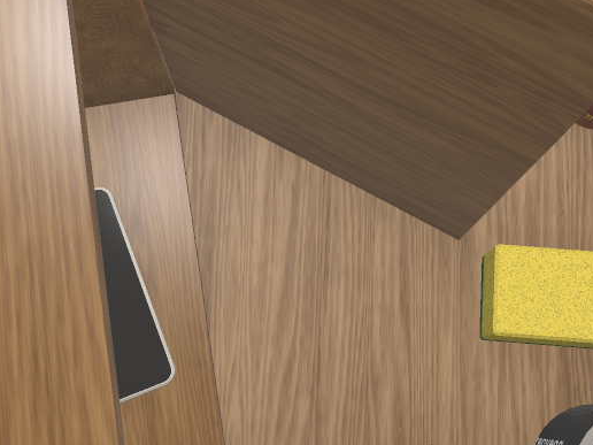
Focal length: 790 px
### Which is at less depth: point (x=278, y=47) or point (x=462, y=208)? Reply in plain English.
Between point (x=278, y=47) and point (x=462, y=208), the one more in the foreground is point (x=278, y=47).

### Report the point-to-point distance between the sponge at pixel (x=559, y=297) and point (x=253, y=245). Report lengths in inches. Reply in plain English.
A string stretched from the sponge at pixel (x=559, y=297) to point (x=253, y=245) would measure 8.1 inches.

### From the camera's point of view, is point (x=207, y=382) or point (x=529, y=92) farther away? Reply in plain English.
Given point (x=529, y=92) and point (x=207, y=382), the farther one from the lens is point (x=207, y=382).

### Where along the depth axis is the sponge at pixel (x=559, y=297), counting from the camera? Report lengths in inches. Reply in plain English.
The depth of the sponge at pixel (x=559, y=297) is 19.8 inches.

